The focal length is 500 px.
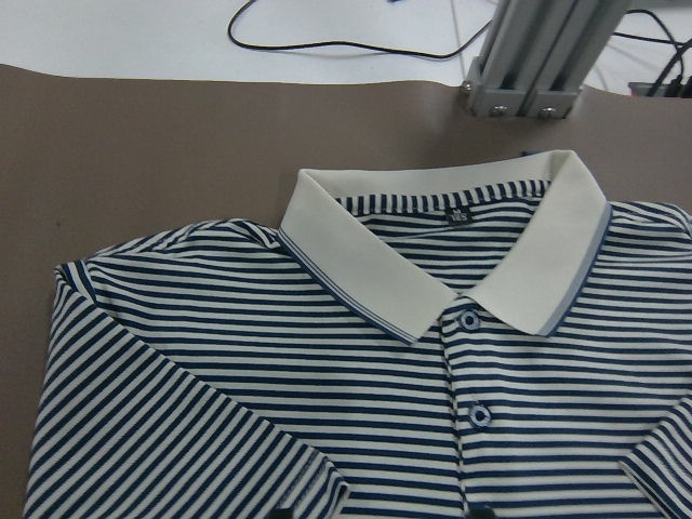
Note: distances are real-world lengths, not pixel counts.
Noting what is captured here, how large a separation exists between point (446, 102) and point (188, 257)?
0.20 metres

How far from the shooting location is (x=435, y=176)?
306 millimetres

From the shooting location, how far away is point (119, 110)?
0.33 metres

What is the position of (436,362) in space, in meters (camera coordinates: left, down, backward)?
(-0.046, 0.051, -0.256)

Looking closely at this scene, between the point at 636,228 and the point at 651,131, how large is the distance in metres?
0.09

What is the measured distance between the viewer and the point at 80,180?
0.982ft

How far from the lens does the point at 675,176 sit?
0.32 meters

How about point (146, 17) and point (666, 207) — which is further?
point (146, 17)

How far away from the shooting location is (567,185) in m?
0.30

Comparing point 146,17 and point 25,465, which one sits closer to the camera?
point 25,465

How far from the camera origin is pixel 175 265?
267mm

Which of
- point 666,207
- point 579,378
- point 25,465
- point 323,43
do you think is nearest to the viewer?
point 25,465

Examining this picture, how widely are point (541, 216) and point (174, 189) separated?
0.21m

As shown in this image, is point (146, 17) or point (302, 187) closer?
point (302, 187)

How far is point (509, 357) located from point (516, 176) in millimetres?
113

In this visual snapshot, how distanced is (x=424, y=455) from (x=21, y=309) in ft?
0.71

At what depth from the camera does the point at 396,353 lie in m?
0.26

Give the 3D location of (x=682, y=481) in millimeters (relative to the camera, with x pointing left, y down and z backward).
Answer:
(-159, 103, -235)

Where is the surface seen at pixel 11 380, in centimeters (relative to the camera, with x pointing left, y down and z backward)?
(16.3, 5.7, -24.3)

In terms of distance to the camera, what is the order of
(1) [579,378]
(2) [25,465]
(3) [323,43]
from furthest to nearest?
(3) [323,43]
(1) [579,378]
(2) [25,465]

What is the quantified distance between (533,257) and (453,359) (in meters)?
0.08

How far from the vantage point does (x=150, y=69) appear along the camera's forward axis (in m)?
0.49

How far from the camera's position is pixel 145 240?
0.28 metres
